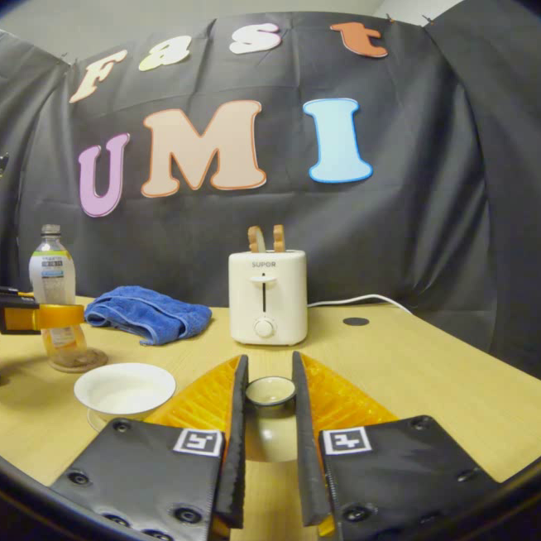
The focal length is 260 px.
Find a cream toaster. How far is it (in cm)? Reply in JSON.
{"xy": [267, 298], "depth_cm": 42.6}
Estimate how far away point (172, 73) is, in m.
0.763
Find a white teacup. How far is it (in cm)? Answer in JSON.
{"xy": [125, 389], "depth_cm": 17.9}
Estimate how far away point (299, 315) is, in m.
0.432
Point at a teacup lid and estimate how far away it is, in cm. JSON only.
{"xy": [270, 393], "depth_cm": 11.3}
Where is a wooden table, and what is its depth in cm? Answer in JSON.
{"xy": [446, 376], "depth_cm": 25.5}
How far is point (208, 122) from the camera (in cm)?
75.2
